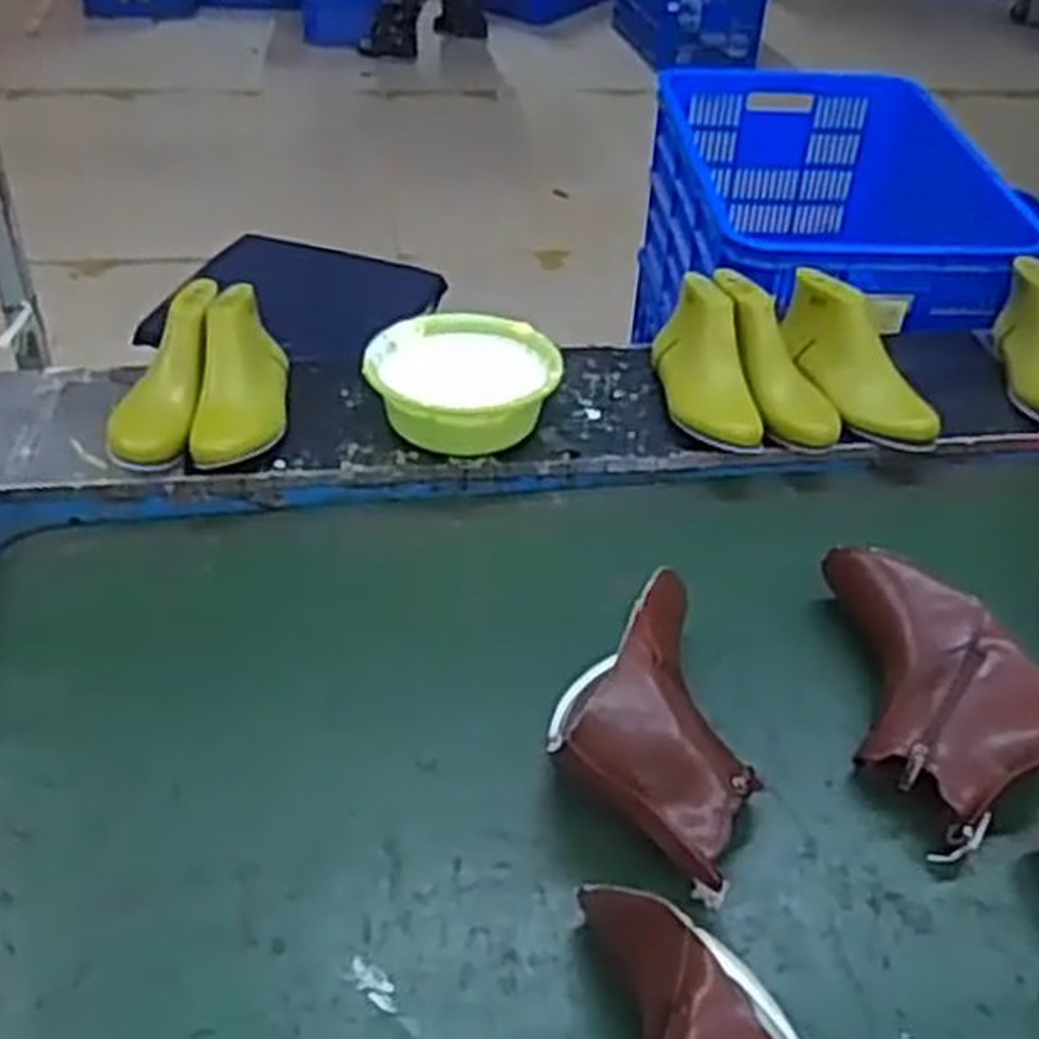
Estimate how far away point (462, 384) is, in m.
1.151
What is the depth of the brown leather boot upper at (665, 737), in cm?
87.2
